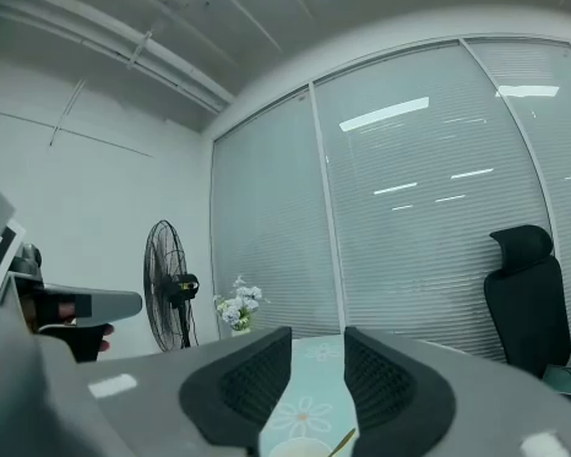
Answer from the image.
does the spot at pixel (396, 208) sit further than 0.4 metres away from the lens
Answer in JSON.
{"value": true}
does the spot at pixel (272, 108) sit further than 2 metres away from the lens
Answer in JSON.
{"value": false}
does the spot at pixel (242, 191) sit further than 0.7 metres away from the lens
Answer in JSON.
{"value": true}
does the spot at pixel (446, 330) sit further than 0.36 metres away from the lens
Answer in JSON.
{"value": true}
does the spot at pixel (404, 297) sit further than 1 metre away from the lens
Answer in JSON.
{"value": false}
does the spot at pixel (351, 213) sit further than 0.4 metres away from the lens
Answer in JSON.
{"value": true}
